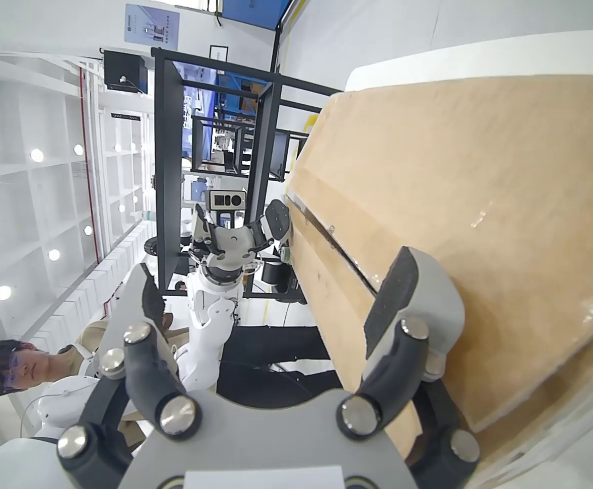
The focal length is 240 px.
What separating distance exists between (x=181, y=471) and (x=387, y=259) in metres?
0.128

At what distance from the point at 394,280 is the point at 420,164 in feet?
0.276

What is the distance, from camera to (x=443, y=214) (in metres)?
0.121

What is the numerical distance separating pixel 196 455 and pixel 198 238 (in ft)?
0.892

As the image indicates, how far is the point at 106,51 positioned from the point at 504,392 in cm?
443.8

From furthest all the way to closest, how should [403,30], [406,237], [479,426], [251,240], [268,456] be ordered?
[403,30]
[251,240]
[406,237]
[479,426]
[268,456]

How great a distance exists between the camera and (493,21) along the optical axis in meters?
0.796

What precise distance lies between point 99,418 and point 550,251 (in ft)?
0.497

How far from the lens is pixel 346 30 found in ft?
5.635

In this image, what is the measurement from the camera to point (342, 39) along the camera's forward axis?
176.8 cm

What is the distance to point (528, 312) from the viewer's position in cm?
7.8

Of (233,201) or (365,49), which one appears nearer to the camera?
(233,201)

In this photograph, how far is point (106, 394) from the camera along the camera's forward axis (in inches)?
2.69

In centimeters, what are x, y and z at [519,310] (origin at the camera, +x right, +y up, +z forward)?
(7.3, -2.2, 8.1)

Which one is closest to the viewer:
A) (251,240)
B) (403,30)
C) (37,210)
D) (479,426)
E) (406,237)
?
(479,426)

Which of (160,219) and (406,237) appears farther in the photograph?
(160,219)

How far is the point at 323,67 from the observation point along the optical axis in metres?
2.011

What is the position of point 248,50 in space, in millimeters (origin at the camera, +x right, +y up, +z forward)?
(-661, 2637, 3137)

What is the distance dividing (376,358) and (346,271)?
0.116 m

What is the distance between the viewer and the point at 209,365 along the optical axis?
0.496 metres

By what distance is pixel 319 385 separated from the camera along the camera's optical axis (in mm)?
944

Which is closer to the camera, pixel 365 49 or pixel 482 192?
pixel 482 192

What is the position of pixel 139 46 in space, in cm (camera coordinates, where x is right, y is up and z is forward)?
(-197.5, 249.2, 274.8)
